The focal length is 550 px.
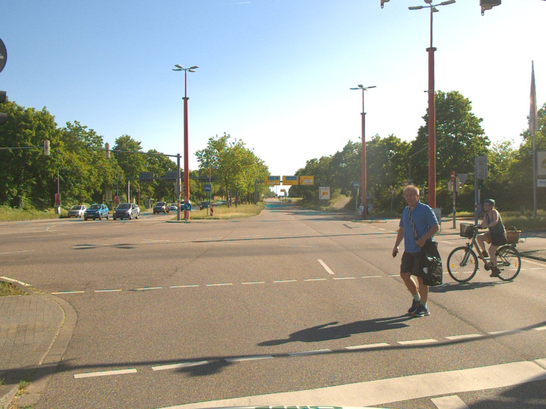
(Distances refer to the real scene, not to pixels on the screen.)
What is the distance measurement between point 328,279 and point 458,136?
59647mm

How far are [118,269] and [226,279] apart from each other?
3.03m

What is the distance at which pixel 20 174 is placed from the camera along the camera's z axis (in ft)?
219

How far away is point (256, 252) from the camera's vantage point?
56.6 feet

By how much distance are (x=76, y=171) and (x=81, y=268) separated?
66.7 metres

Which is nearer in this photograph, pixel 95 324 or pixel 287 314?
pixel 95 324

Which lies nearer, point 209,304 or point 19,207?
point 209,304

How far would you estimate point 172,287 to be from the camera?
10303mm

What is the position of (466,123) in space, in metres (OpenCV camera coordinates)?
(22.14, -8.88, 63.07)

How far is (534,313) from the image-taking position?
806 centimetres

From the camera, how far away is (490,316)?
7.75m

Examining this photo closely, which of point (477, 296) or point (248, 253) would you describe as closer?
point (477, 296)

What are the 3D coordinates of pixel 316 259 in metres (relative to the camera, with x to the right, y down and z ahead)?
(1.20, 1.45, 15.22)

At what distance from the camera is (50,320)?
741cm

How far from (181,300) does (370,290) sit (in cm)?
342

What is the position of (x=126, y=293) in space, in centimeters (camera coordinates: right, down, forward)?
(-254, 149, 958)

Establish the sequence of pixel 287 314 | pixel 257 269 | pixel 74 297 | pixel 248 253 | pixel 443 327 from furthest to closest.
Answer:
1. pixel 248 253
2. pixel 257 269
3. pixel 74 297
4. pixel 287 314
5. pixel 443 327

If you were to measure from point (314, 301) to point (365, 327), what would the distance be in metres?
1.95

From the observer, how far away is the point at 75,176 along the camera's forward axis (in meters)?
75.0

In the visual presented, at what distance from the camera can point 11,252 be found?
17.3 metres

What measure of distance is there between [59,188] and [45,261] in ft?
207

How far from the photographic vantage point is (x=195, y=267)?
13368 mm

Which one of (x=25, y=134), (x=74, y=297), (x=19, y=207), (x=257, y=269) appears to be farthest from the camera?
(x=19, y=207)
